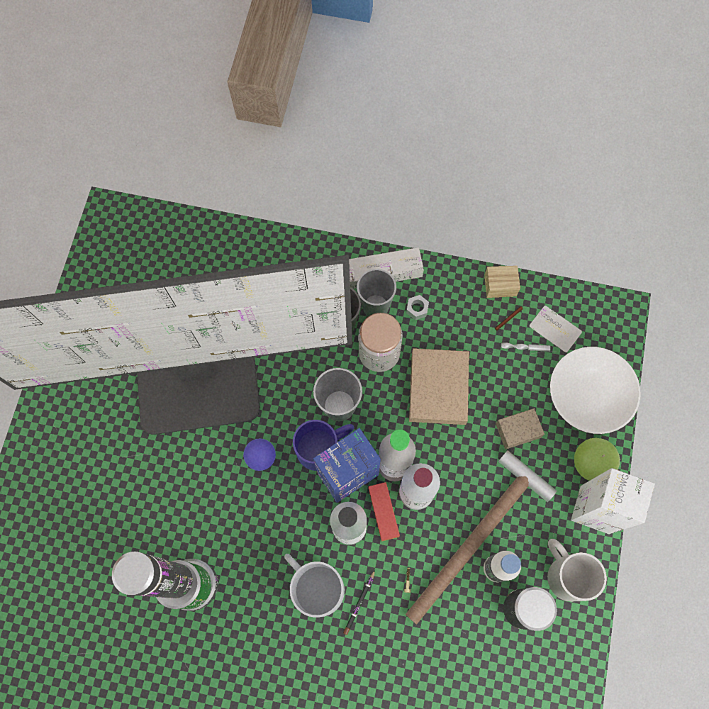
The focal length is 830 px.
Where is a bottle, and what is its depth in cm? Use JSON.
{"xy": [502, 566], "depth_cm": 130.6}
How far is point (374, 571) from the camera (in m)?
1.44
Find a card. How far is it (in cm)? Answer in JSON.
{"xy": [555, 329], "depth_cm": 157.4}
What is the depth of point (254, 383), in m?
1.54
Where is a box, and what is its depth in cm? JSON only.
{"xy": [347, 465], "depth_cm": 133.3}
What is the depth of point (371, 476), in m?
1.45
